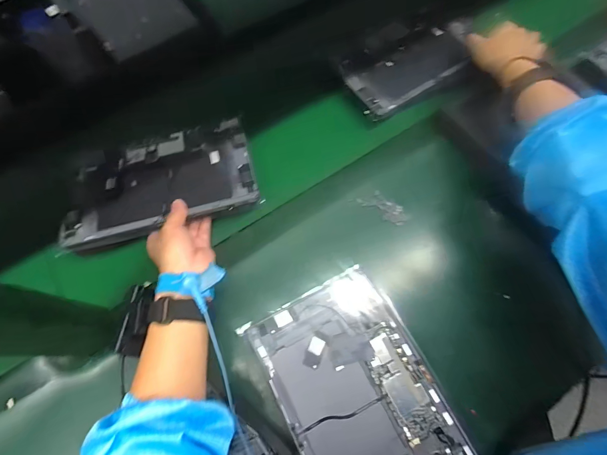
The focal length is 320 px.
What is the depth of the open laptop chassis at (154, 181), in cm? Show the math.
Edges: (57, 238), (257, 184)
Physical span: about 29.0 cm
Span in pixels = sqrt((257 - 57)^2 + (238 - 184)^2) = 207 px
Depth = focal length * physical span / span in pixels = 320 * 29.0 / 207 = 44.8 cm
